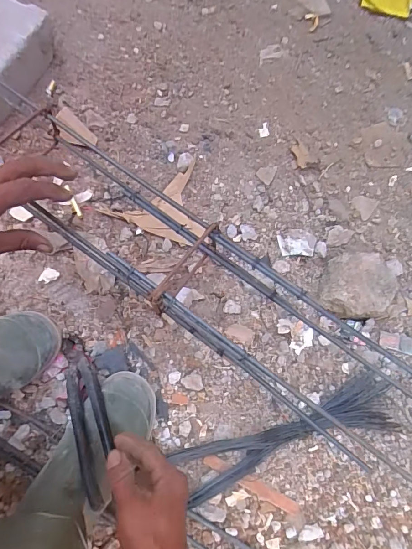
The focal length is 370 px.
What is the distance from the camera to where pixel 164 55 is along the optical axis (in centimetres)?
68.0

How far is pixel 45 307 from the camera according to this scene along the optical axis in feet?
1.782

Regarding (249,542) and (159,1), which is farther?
(159,1)

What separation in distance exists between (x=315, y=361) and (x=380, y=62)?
536mm

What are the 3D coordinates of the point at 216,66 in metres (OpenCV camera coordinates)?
(0.016, -0.351, 0.683)

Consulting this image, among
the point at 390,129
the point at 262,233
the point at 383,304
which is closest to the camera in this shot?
the point at 383,304

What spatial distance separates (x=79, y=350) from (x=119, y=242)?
0.592 feet

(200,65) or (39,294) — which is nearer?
(39,294)

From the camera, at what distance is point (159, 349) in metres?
0.532

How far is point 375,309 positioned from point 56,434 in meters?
0.492

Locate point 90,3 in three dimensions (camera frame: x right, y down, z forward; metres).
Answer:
(-0.208, -0.473, 0.712)

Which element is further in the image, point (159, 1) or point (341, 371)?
point (159, 1)

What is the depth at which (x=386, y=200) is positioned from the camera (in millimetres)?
633

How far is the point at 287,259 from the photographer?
58.5 centimetres

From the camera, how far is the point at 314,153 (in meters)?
0.649

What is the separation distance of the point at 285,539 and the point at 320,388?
8.31 inches

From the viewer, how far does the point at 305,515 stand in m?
0.475

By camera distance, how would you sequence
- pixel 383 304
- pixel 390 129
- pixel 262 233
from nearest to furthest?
1. pixel 383 304
2. pixel 262 233
3. pixel 390 129

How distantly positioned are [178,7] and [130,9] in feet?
0.291

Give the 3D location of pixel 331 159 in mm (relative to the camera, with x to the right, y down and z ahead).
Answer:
(209, -185, 649)

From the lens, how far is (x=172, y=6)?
695 millimetres

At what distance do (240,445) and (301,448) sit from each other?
95mm

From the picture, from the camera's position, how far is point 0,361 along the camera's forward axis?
1.521ft
